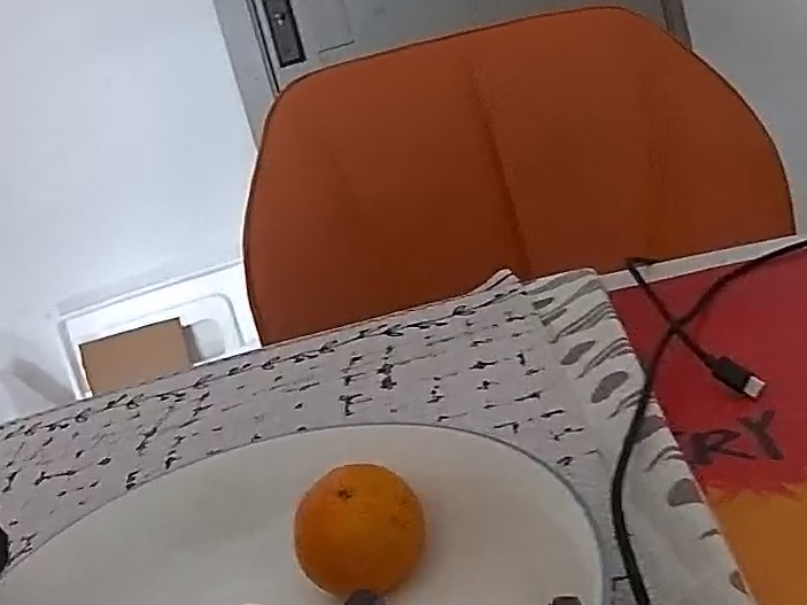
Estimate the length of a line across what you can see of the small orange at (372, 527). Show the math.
Actual span ≈ 4.0 cm
Edge pixels: (294, 534), (424, 524)
Span in the image = √((424 - 294)² + (534 - 524)²) = 130 px
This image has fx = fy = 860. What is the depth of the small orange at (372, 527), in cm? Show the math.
Distance from the camera = focal length · actual span / span in the image = 860 · 4.0 / 130 = 26.5 cm
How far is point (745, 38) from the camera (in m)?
1.317
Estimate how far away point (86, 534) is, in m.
0.285
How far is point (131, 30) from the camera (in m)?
1.502
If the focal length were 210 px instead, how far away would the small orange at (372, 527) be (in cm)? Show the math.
Distance from the camera = focal length · actual span / span in the image = 210 · 4.0 / 130 = 6.5 cm
